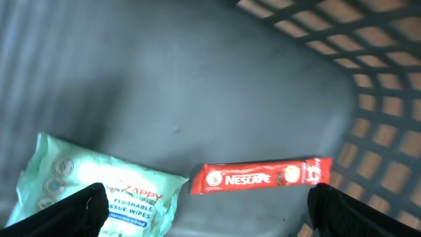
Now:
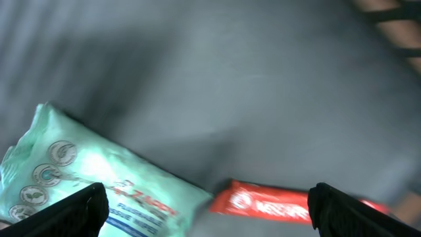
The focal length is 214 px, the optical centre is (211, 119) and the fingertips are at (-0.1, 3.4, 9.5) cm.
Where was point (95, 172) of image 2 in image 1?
[91, 176]
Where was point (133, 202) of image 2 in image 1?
[125, 195]
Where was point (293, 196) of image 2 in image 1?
[256, 167]
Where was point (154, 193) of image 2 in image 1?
[141, 185]
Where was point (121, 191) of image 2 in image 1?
[114, 188]
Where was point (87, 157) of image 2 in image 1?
[82, 167]
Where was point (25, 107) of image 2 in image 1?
[27, 140]
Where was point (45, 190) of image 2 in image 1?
[54, 198]
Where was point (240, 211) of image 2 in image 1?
[215, 188]
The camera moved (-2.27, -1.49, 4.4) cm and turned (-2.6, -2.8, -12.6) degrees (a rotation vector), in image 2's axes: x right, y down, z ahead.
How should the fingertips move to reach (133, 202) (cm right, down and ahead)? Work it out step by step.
Match in image 1: (125, 195)
Lens distortion: small
Corrected for the turn = (125, 195) rotated by (2.6, 2.8, 12.6) degrees = (125, 164)
Parallax in y = 164 - 202 = -38 px
Pixels from centre = 164 - 119 = 45 px
Depth = (focal length * move down - pixels from centre * move ahead) / parallax = (214 * (-1.49) - 45 * 4.4) / (-38) = (-318.86 - 198) / (-38) = -516.86 / (-38) = 13.6 cm
Right of the camera = (x - centre x) * depth / focal length = (133 - 211) * 13.6 / 214 = -5.0 cm
Down from the camera = (y - centre y) * depth / focal length = (202 - 119) * 13.6 / 214 = 5.3 cm
From the fingertips = (right, down, depth) - fingertips = (-5.0, 5.3, 13.6) - (-0.1, 3.4, 9.5) = (-4.9, 1.9, 4.1) cm
Between the fingers? no
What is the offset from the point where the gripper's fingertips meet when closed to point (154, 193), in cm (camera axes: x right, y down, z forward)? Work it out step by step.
Match in image 1: (141, 185)
Lens distortion: small
Corrected for the turn = (141, 185) rotated by (2.6, 2.8, 12.6) degrees = (142, 158)
Parallax in y = 158 - 193 = -35 px
Pixels from centre = 158 - 119 = 39 px
Depth = (focal length * move down - pixels from centre * move ahead) / parallax = (214 * (-1.49) - 39 * 4.4) / (-35) = (-318.86 - 171.6) / (-35) = -490.46 / (-35) = 14.0 cm
Right of the camera = (x - centre x) * depth / focal length = (154 - 211) * 14.0 / 214 = -3.7 cm
Down from the camera = (y - centre y) * depth / focal length = (193 - 119) * 14.0 / 214 = 4.8 cm
From the fingertips = (right, down, depth) - fingertips = (-3.7, 4.8, 14.0) - (-0.1, 3.4, 9.5) = (-3.6, 1.4, 4.5) cm
Between the fingers? no
